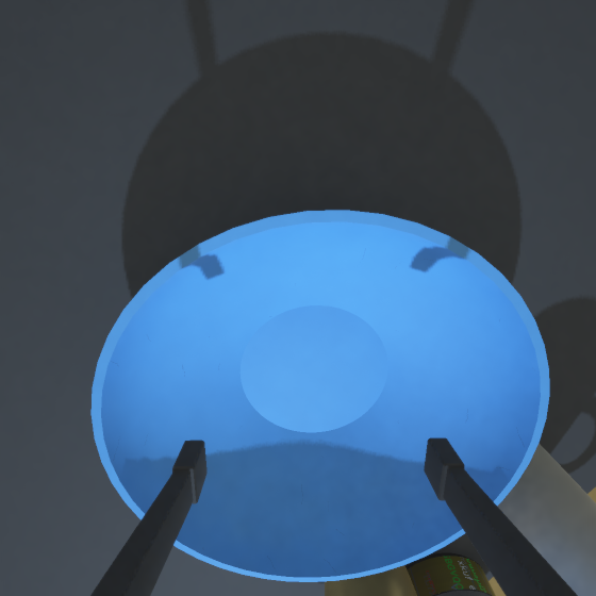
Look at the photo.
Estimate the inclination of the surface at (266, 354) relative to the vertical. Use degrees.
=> Approximately 90 deg.
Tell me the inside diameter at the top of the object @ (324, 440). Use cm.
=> Approximately 21.6 cm.
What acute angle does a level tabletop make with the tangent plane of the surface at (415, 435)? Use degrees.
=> Approximately 36 deg.
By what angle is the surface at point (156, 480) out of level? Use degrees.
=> Approximately 64 deg.
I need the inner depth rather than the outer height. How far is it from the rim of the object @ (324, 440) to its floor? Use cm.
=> Approximately 5.9 cm.
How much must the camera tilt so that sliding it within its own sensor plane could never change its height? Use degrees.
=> Approximately 21 deg.
